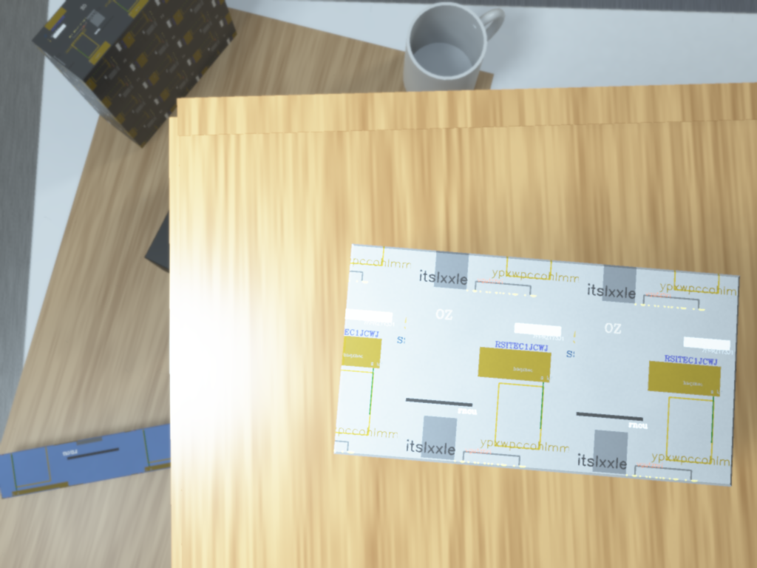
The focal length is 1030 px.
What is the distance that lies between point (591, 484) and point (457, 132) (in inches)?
6.03

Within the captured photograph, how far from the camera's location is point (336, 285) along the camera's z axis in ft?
1.377

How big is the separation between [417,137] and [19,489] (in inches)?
27.91

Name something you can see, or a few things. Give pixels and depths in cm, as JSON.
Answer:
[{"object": "box", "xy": [539, 365], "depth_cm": 34.1}]

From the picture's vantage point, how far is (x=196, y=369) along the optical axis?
0.415 m

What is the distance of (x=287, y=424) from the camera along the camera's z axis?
413 mm

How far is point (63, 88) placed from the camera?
3.526 feet

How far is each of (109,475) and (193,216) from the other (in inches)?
24.67

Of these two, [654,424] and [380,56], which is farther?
[380,56]

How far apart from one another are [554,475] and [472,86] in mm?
686

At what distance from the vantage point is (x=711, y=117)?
1.407ft

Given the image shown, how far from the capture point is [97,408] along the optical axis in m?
1.033

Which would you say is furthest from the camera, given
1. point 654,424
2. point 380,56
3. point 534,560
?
point 380,56

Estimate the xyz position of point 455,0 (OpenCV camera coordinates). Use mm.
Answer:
(144, -530, 1921)

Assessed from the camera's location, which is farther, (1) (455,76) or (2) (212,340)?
(1) (455,76)

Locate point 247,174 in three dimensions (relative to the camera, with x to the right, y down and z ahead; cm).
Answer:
(-5.4, -4.5, 42.5)

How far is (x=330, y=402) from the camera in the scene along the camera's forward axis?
414 mm

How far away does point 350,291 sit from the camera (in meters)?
0.343
